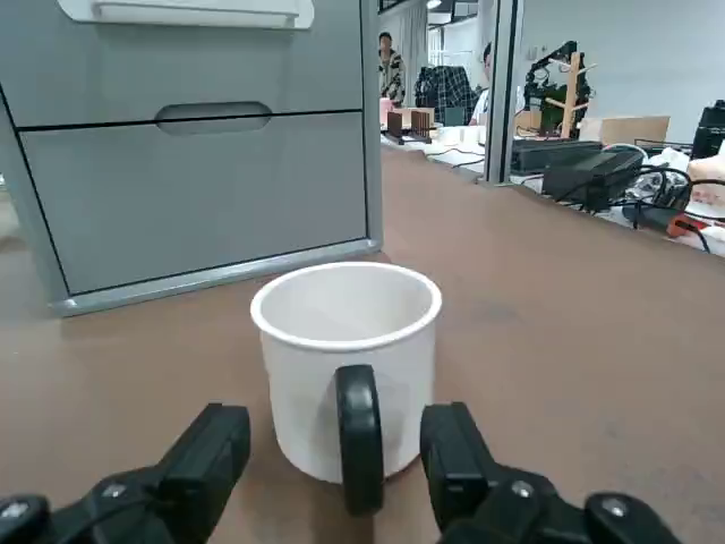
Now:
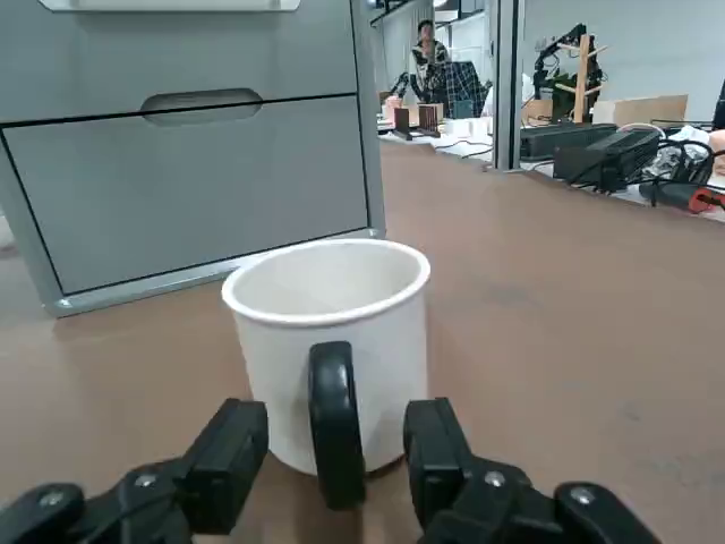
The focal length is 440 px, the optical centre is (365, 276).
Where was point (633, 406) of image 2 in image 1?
[614, 424]
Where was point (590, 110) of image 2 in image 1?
[577, 125]
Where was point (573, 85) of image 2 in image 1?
[563, 100]
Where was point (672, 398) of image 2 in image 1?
[647, 418]
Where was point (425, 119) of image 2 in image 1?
[417, 124]
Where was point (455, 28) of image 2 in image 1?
[448, 31]
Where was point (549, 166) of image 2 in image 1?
[538, 181]
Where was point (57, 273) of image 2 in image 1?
[64, 273]
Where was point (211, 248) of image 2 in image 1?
[215, 254]
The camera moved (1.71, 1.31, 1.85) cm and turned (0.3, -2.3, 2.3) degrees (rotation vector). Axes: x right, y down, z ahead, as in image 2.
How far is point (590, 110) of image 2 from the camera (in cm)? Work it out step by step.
Same point in image 1: (577, 125)
Lens distortion: small
Without the rotation = (577, 125) rotated by (-0.3, 2.3, -2.3) degrees = (592, 116)
Shift in y = 116 - 110 = 6 px, too small to triangulate
Depth by eye ≈ 143.7 cm
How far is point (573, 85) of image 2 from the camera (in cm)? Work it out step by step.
Same point in image 1: (563, 100)
Lens distortion: small
Without the rotation = (563, 100) rotated by (-0.3, 2.3, -2.3) degrees = (577, 91)
Shift in y = 91 - 85 = 6 px, too small to triangulate
Depth by eye ≈ 161.1 cm
